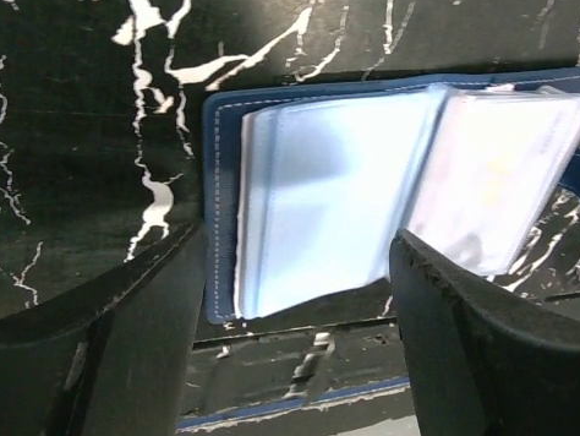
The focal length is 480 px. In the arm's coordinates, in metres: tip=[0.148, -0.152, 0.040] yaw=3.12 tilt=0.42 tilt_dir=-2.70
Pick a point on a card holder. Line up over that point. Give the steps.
Card holder: pixel (228, 109)
Where the gripper would land: (278, 201)
Offset right in the image ≈ -0.012 m
Offset up in the image ≈ 0.034 m
Image right, in the arm's axes = (cos(yaw), sin(yaw)) = (cos(3.12), sin(3.12)) = (-1.000, 0.022)
Image up, in the arm's axes = (-sin(yaw), cos(yaw)) = (-0.022, -1.000)
Move = offset right × image right + offset up × image up = -0.012 × (-1.000, 0.022) + 0.034 × (-0.022, -1.000) = (0.011, -0.034) m
New position = tip + move = (0.148, -0.152) + (0.011, -0.034) = (0.159, -0.186) m
Distance to move = √(0.011² + (-0.034)²) = 0.036 m
Already lined up (within 0.02 m)? 0.036 ≥ 0.02, so no
